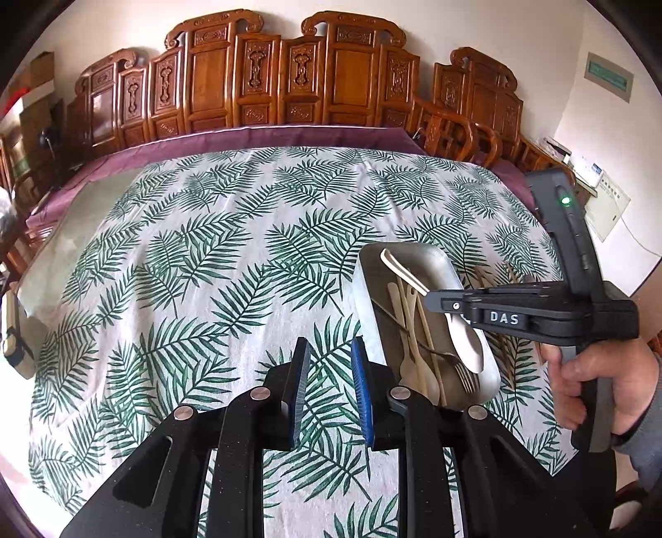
Kindly provide the distance between pixel (190, 344) and pixel (357, 107). Give it in m. Roughly is fine. 1.27 metres
For this photo, is pixel (357, 107) or pixel (122, 280) closer to the camera? Pixel (122, 280)
Tell me how far into the scene pixel (207, 213) sits, measured from the camera. Give it in m. Roughly is fine. 0.40 metres
Depth check: is pixel (189, 131) in front of pixel (376, 202) from the camera's point of view? Reply YES or NO. NO
I want to know how far pixel (214, 312) is from the camera. Give it in m. Roughly is fine. 0.28 metres
How far is pixel (190, 344) from where the picture was taken? Give it in m. Roughly is fine. 0.25 metres
Estimate the real-world distance between pixel (214, 312) and pixel (207, 213). Give it in m. Roughly is fine. 0.21 metres
